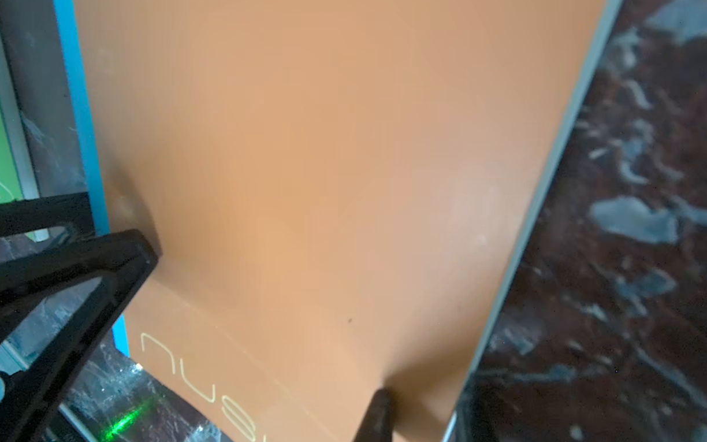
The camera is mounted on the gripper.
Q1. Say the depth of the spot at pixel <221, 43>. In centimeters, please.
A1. 9.8 cm

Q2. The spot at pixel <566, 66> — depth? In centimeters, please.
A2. 5.8 cm

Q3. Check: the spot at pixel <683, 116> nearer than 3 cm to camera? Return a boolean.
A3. false

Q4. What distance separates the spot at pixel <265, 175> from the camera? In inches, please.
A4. 4.2 in

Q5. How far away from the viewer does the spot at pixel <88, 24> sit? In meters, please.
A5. 0.135 m

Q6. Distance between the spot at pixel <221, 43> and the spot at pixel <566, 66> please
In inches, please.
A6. 3.1 in

